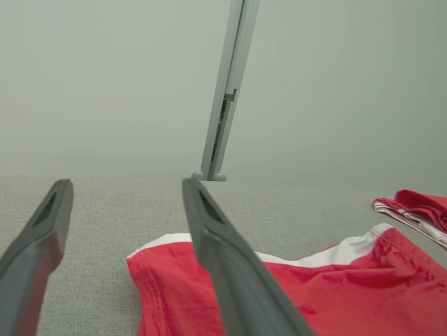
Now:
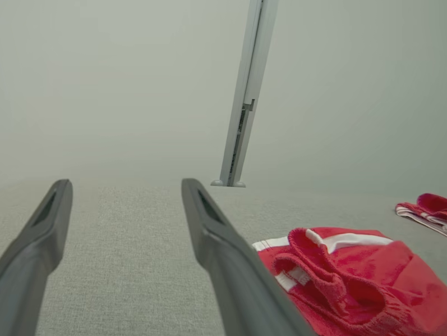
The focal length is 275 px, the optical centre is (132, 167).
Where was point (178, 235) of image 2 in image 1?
[155, 238]
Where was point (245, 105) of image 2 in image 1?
[226, 95]
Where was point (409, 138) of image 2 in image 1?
[385, 129]
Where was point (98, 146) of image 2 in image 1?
[76, 137]
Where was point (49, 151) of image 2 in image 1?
[24, 142]
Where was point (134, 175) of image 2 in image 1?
[113, 166]
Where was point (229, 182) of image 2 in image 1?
[210, 172]
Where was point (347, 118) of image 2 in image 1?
[327, 109]
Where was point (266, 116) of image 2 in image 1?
[247, 107]
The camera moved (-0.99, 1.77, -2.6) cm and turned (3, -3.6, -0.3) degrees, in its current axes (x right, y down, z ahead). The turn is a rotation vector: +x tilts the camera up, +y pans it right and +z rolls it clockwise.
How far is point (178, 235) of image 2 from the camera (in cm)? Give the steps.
In image 1: (155, 238)
Lens distortion: small
Corrected for the turn = (155, 238) rotated by (-3, 3.6, 0.3) degrees = (173, 254)
Parallax in y = 254 - 235 = 19 px
Pixels from centre = 254 - 167 = 87 px
Depth = (focal length * move down - pixels from centre * move ahead) / parallax = (275 * 1.77 - 87 * (-2.6)) / 19 = (486.75 - (-226.2)) / 19 = 712.95 / 19 = 37.5 cm
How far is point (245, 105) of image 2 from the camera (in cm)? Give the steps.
In image 1: (226, 95)
Lens distortion: small
Corrected for the turn = (226, 95) rotated by (-3, 3.6, 0.3) degrees = (245, 109)
Parallax in y = 109 - 105 = 4 px, too small to triangulate
Estimated depth ~ 81.7 cm
